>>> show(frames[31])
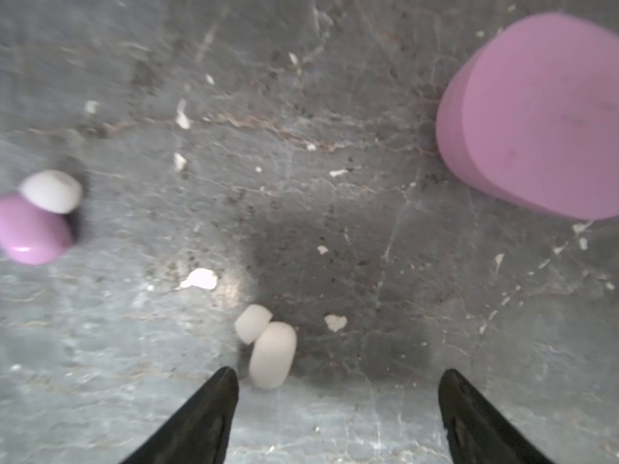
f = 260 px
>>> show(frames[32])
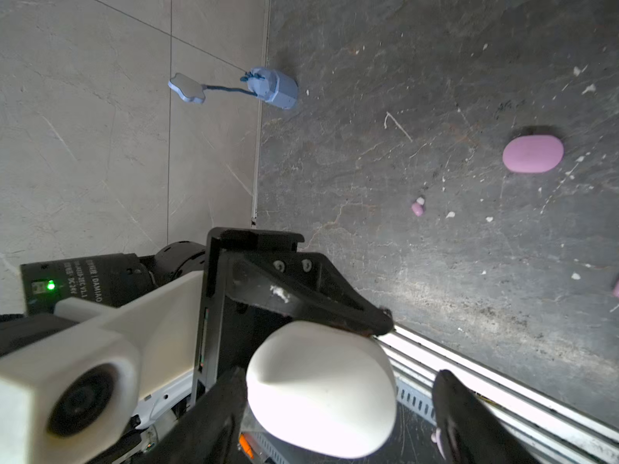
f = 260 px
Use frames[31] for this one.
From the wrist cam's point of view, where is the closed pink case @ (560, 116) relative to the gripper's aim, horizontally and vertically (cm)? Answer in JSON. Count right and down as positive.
{"right_cm": 5.6, "down_cm": -8.3}

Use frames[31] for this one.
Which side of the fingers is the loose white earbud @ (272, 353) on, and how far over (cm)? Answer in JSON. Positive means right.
{"right_cm": -2.3}

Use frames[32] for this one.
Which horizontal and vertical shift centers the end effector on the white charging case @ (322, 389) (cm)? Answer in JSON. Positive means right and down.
{"right_cm": -0.6, "down_cm": 0.7}

